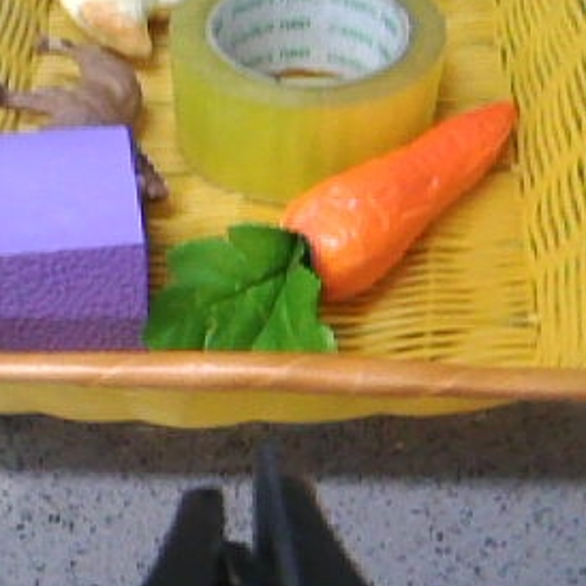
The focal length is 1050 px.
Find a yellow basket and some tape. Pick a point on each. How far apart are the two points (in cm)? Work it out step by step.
Yellow basket: pixel (574, 281), depth ≈ 35.8 cm
Tape: pixel (309, 60), depth ≈ 47.5 cm
Gap across the image ≈ 12.8 cm
Depth gap = 47.5 − 35.8 = 11.7 cm
Straight-line distance = √(gap across the image² + depth gap²) = √(12.8² + 11.7²) = 17.3 cm
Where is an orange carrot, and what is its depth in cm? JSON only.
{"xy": [360, 217], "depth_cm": 35.6}
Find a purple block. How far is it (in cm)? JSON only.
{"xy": [48, 264], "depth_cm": 31.8}
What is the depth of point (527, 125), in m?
0.44
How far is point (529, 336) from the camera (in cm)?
36.4
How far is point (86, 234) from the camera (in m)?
0.32
